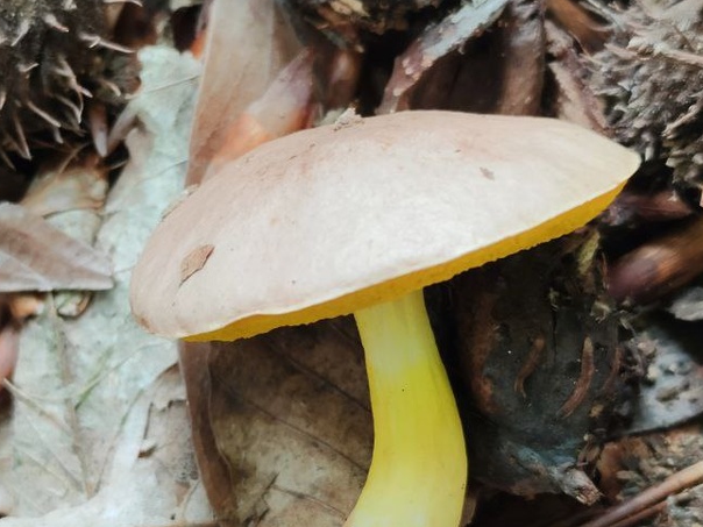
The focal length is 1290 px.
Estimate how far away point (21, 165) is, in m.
0.14
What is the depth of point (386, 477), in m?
0.11
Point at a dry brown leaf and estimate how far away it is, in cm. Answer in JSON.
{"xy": [98, 350], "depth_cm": 12.7}
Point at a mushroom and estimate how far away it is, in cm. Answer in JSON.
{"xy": [413, 479], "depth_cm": 10.6}
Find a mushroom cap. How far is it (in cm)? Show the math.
Location: (367, 216)
Edges: (132, 283), (626, 149)
Apparent size = sqrt((626 - 132)^2 + (283 - 149)^2) = 512 px
Physical size ≈ 3.7 cm
Depth = focal length * physical size / apparent size = 1290 * 3.7 / 512 = 9.3 cm
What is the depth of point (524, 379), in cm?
10.7
